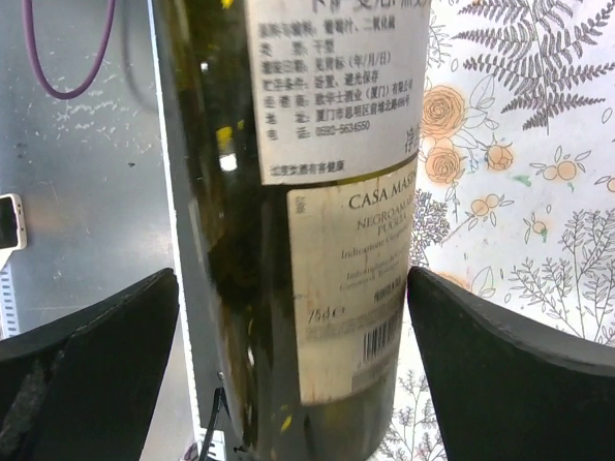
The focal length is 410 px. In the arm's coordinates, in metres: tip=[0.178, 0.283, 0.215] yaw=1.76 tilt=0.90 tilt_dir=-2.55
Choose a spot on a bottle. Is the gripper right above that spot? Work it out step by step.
Bottle: pixel (299, 67)
Going straight down, the gripper lands at: (290, 279)
Error right in the image ≈ 0.028 m
Error up in the image ≈ 0.058 m
Image right, in the arm's axes = (cos(yaw), sin(yaw)) = (cos(1.76), sin(1.76)) = (-0.188, 0.982)
Image up, in the arm's axes = (-sin(yaw), cos(yaw)) = (-0.982, -0.188)
Move = error right * image right + error up * image up = 0.028 * (-0.188, 0.982) + 0.058 * (-0.982, -0.188) = (-0.062, 0.017) m
Goal = tip + move = (0.178, 0.283) + (-0.062, 0.017) = (0.116, 0.300) m
Length of the move = sqrt((-0.062)^2 + 0.017^2) = 0.064 m
Lined up (within 0.02 m)? 0.064 >= 0.02, so no
